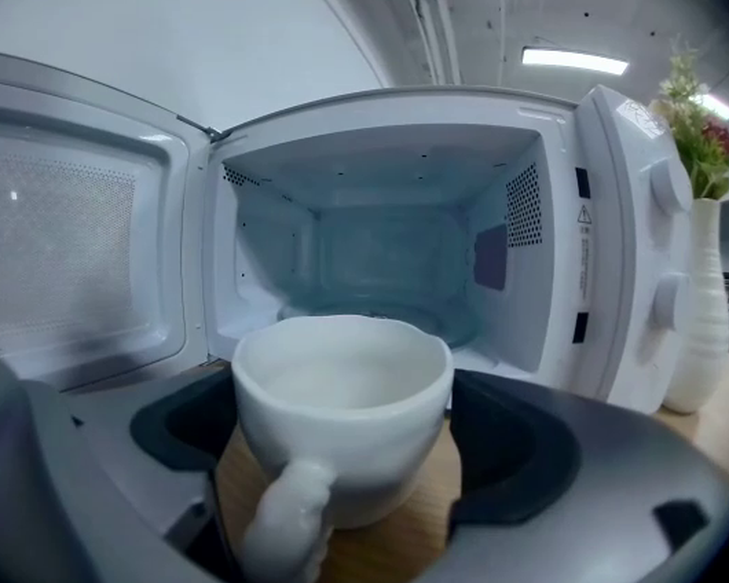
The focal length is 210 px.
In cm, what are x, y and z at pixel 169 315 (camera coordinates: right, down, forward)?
(-16.8, 2.6, 13.7)

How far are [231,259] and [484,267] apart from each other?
12.03 inches

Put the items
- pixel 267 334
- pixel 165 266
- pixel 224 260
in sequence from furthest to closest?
1. pixel 224 260
2. pixel 165 266
3. pixel 267 334

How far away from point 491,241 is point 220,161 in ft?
1.030

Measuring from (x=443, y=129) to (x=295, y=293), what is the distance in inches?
12.39

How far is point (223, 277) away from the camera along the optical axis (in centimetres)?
18.6

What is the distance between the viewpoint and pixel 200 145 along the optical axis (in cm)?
13.1

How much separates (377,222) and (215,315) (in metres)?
0.318

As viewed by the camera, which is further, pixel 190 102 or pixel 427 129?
pixel 190 102

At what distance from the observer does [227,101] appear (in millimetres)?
284

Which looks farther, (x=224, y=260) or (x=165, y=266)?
(x=224, y=260)

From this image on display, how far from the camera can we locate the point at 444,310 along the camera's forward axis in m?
0.333

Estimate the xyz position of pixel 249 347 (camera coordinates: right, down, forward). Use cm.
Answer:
(-5.9, 3.0, 9.8)

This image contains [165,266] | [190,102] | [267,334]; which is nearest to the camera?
[267,334]

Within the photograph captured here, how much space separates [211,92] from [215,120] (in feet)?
0.225

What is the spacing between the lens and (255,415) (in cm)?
7.2

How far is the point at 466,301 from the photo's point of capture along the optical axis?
33.0 centimetres

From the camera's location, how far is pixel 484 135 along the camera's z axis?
12.1 centimetres

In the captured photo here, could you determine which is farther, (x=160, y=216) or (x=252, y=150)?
(x=252, y=150)

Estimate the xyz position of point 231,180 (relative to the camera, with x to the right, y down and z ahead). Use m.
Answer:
(-0.138, -0.115, 0.173)

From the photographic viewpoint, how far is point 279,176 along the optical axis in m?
0.211

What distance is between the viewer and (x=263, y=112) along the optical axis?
35.8cm

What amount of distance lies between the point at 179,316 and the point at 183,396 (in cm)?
12.9
